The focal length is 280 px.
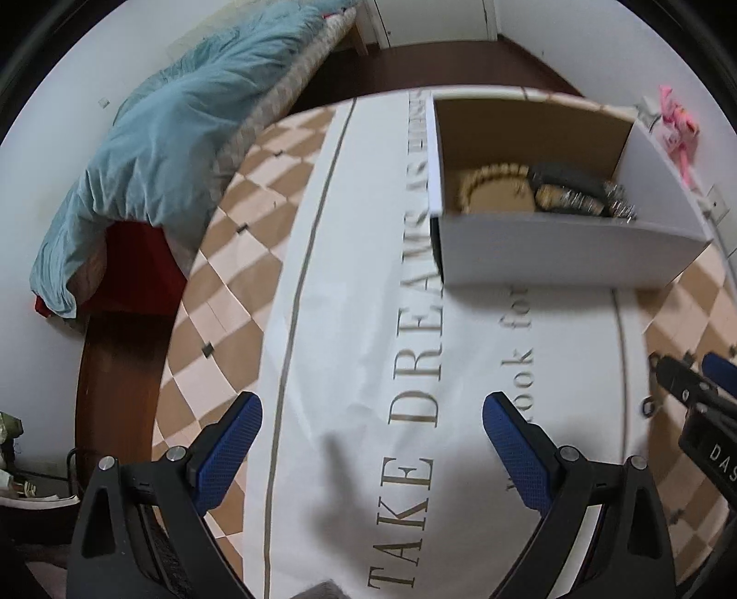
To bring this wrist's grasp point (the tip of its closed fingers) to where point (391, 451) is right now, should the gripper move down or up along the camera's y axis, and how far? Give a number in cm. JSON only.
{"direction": "down", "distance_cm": 4.4}

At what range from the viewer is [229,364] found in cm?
19.9

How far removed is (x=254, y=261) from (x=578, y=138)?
0.297 meters

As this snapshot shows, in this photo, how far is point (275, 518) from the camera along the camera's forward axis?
0.479 ft

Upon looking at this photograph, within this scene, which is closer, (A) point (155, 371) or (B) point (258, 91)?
(B) point (258, 91)

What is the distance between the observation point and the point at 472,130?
17.3 centimetres

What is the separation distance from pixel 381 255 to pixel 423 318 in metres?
0.056

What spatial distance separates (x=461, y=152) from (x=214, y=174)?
1.185ft

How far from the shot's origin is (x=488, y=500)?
0.400 ft

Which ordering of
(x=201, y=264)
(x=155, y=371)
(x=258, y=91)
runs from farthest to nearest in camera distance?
(x=155, y=371) > (x=258, y=91) > (x=201, y=264)

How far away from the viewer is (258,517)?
0.487 feet

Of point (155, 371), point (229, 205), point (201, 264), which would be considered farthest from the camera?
point (155, 371)

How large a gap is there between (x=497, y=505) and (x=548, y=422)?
0.055 meters

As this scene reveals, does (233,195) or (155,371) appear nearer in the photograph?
(233,195)

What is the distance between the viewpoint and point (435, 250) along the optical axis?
0.453ft

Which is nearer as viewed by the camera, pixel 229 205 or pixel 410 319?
pixel 410 319

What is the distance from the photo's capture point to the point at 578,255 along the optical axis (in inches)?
4.62

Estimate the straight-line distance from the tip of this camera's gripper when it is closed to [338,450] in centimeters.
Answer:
5.7

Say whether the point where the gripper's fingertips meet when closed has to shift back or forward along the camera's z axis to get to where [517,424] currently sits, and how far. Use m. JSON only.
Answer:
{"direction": "back", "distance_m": 0.047}

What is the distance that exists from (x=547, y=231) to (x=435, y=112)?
11.1cm

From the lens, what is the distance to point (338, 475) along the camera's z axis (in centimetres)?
14.9

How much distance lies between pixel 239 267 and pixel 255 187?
4.34 inches

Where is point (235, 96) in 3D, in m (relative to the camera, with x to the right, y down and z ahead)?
(-0.233, -0.377, 0.341)

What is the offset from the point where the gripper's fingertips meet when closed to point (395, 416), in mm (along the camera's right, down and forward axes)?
(15, 25, 24)

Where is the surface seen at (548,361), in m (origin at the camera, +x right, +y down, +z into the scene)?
(0.106, 0.029, 0.141)

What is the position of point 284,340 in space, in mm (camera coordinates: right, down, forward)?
(-60, 19, 193)

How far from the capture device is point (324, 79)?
1388 mm
